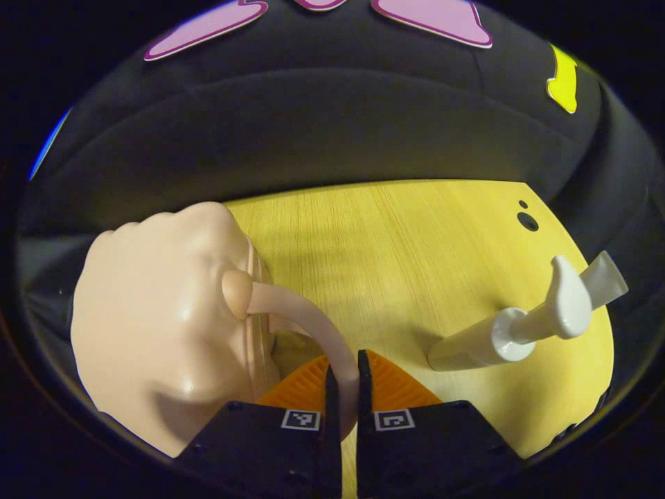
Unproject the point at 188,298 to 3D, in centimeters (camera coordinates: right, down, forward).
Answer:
(-8.7, 3.2, 11.0)

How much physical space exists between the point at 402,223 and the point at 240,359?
287 mm

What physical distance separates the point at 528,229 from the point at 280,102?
18.58 inches

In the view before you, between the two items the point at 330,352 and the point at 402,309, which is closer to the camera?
the point at 330,352

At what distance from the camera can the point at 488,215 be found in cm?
32.2

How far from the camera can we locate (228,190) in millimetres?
316

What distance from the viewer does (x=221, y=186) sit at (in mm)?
302

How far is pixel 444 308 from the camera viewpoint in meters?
0.238

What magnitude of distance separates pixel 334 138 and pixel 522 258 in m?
0.363

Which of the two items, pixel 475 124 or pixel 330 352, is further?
pixel 475 124

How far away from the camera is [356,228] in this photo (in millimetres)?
318

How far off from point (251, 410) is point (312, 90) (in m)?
0.295

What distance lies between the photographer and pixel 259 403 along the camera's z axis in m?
0.076

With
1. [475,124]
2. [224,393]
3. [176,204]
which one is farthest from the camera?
[176,204]

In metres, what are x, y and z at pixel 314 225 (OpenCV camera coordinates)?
(-0.027, -0.040, 0.323)

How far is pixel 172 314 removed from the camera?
0.103 metres

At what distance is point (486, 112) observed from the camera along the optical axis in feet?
0.657

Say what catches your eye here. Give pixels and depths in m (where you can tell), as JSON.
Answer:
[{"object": "pump bottle", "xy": [503, 333], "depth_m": 0.100}, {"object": "suitcase handle", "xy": [316, 326], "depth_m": 0.113}, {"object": "pale tube", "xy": [603, 281]}, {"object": "yellow wooden desk", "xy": [393, 242], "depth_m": 0.299}]
